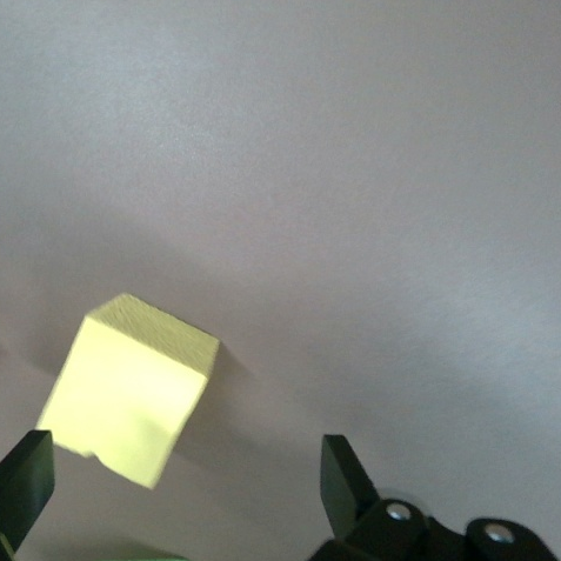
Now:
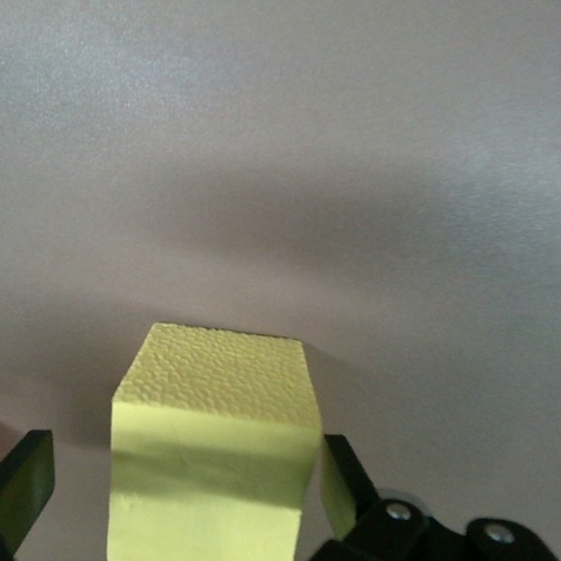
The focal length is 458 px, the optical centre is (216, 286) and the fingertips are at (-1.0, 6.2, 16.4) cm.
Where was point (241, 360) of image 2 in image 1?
[174, 332]
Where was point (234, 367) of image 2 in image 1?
[168, 333]
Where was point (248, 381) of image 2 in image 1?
[174, 343]
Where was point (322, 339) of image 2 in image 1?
[235, 344]
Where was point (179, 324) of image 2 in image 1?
[141, 299]
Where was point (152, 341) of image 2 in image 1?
[120, 300]
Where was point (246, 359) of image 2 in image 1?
[177, 333]
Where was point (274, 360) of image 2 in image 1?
[195, 341]
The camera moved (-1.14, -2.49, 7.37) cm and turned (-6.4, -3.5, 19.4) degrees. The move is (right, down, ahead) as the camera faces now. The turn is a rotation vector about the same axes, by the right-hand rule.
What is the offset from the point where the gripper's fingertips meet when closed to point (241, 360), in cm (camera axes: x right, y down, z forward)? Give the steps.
In image 1: (174, 332)
Lens distortion: small
Corrected for the turn = (174, 332) rotated by (6.4, 3.5, -19.4) degrees = (211, 288)
Parallax in y = 288 - 360 = -72 px
Pixels from centre = 288 - 286 = 2 px
Depth = (focal length × move down - pixels from centre × move ahead) / parallax = (458 × (-2.49) - 2 × 7.37) / (-72) = (-1140.42 - 14.74) / (-72) = -1155.16 / (-72) = 16.0 cm
Right of the camera = (x - centre x) × depth / focal length = (241 - 216) × 16.0 / 458 = 0.9 cm
Down from the camera = (y - centre y) × depth / focal length = (360 - 286) × 16.0 / 458 = 2.6 cm
From the fingertips = (right, down, depth) - fingertips = (0.9, 2.6, 16.0) - (-1.0, 6.2, 16.4) = (1.9, -3.6, -0.4) cm
Would closing now pinch that exact spot? no
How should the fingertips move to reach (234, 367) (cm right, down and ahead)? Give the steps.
In image 1: (168, 333)
Lens distortion: small
Corrected for the turn = (168, 333) rotated by (6.4, 3.5, -19.4) degrees = (205, 291)
Parallax in y = 291 - 367 = -76 px
Pixels from centre = 291 - 286 = 5 px
Depth = (focal length × move down - pixels from centre × move ahead) / parallax = (458 × (-2.49) - 5 × 7.37) / (-76) = (-1140.42 - 36.85) / (-76) = -1177.27 / (-76) = 15.5 cm
Right of the camera = (x - centre x) × depth / focal length = (234 - 216) × 15.5 / 458 = 0.6 cm
Down from the camera = (y - centre y) × depth / focal length = (367 - 286) × 15.5 / 458 = 2.7 cm
From the fingertips = (right, down, depth) - fingertips = (0.6, 2.7, 15.5) - (-1.0, 6.2, 16.4) = (1.6, -3.5, -0.9) cm
Would closing now pinch that exact spot? no
